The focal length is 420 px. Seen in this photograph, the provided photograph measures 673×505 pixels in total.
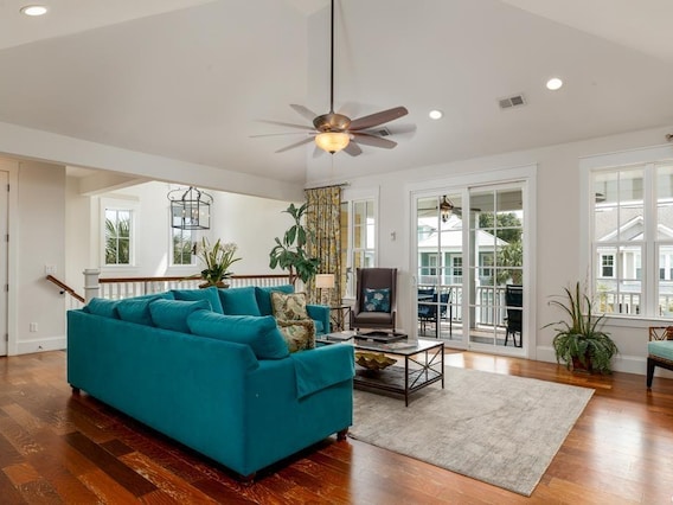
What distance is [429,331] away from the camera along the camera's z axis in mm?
6613

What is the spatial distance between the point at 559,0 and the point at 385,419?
133 inches

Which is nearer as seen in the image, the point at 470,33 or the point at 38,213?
the point at 470,33

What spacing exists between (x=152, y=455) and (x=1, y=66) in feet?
12.3

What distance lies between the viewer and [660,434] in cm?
307

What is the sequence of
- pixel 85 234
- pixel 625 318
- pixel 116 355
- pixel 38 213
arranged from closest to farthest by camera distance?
pixel 116 355 < pixel 625 318 < pixel 38 213 < pixel 85 234

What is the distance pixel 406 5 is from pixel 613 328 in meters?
4.20

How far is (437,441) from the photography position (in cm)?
295

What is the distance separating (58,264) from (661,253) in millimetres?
7734

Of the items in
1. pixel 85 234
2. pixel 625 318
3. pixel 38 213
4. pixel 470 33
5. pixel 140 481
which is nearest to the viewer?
pixel 140 481

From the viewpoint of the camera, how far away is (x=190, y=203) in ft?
29.4

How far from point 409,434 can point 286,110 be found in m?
4.21

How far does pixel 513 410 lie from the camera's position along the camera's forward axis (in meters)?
3.56

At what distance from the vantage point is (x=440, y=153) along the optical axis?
604cm

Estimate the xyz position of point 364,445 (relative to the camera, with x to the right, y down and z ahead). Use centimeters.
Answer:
(19, 133, 292)

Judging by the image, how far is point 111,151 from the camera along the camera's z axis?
5423 mm

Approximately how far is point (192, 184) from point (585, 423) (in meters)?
5.68

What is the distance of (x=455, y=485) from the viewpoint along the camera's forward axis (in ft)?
7.84

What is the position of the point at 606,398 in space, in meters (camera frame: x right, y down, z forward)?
(2.48, 1.35, 3.87)

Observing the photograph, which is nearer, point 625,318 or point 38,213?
point 625,318

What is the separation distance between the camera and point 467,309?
6081mm

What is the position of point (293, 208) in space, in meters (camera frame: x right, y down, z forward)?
(-0.75, -0.78, 7.39)
